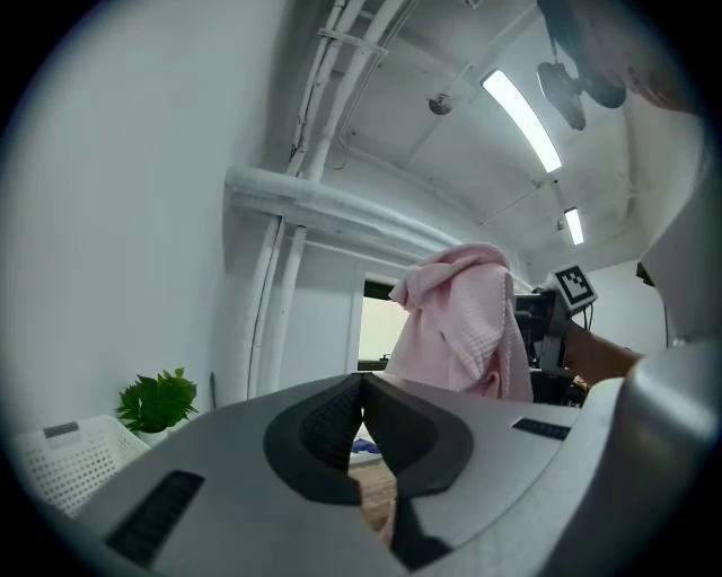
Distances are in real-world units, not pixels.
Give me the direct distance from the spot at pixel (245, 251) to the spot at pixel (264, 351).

71.3 centimeters

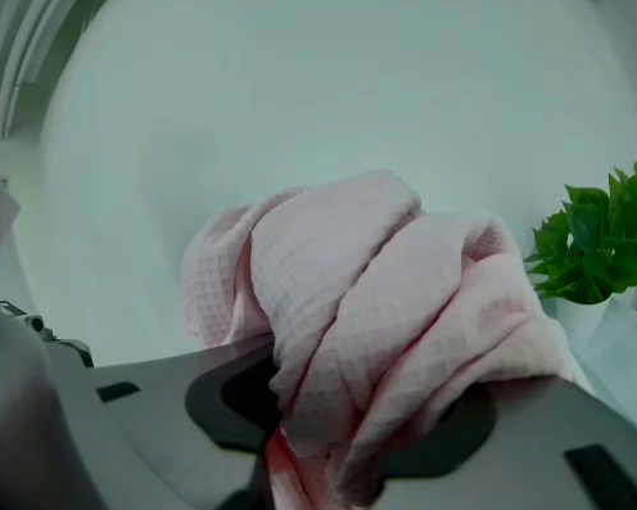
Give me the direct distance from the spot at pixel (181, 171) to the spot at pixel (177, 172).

1.3 centimeters

